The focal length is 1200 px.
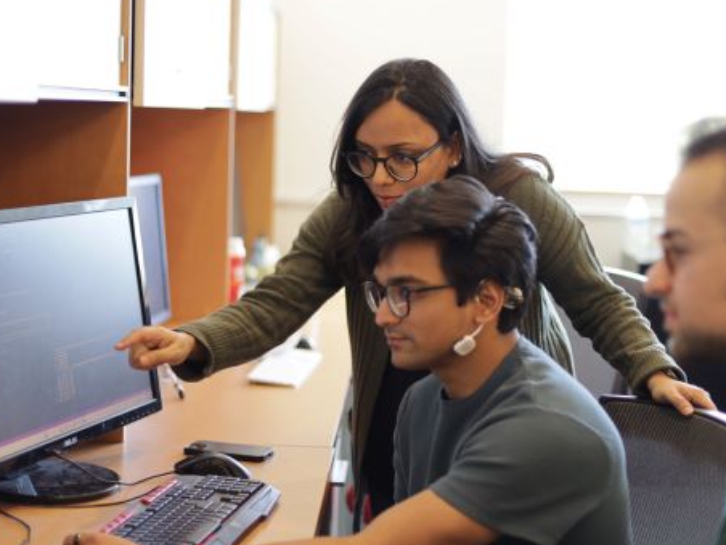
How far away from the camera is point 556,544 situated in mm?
1425

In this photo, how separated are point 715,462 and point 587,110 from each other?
3.49m

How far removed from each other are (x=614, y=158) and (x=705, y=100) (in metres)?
0.44

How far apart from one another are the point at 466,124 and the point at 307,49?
270 cm

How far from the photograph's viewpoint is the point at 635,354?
6.36 feet

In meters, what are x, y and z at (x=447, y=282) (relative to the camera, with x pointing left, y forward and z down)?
(-0.11, 1.56, 0.01)

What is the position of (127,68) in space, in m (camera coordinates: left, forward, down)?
(0.42, 2.17, -0.37)

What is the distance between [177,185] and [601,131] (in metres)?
2.25

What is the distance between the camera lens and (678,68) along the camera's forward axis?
4872mm

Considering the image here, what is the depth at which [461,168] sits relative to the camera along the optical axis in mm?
2029

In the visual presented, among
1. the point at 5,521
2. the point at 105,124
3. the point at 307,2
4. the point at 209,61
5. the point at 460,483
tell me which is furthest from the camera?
the point at 307,2

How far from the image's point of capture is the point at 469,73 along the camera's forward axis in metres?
4.62

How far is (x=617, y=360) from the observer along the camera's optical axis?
199 centimetres

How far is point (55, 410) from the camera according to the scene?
1.82 m

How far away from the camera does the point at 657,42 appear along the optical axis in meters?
4.86

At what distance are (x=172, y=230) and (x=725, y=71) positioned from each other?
8.69ft

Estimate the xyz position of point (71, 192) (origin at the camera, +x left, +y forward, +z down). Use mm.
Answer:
(513, 2130, -141)

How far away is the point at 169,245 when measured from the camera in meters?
3.29

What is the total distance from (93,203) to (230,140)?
1295mm

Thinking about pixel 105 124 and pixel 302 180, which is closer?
pixel 105 124

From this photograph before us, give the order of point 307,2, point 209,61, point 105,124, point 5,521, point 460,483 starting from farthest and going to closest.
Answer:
point 307,2, point 209,61, point 105,124, point 5,521, point 460,483

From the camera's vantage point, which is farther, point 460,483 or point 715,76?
point 715,76

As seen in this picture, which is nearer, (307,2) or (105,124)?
(105,124)
